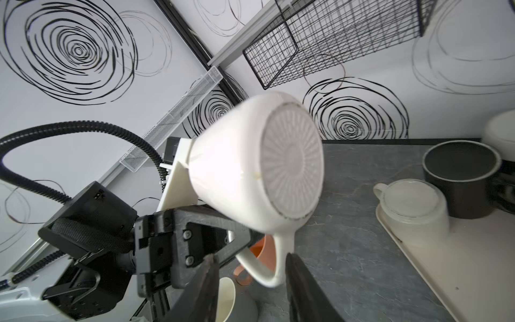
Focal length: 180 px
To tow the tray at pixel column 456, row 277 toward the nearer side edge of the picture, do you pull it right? yes
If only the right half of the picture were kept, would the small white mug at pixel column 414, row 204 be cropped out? no
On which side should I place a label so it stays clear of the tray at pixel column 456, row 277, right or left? left
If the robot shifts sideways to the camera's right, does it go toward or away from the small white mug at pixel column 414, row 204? toward
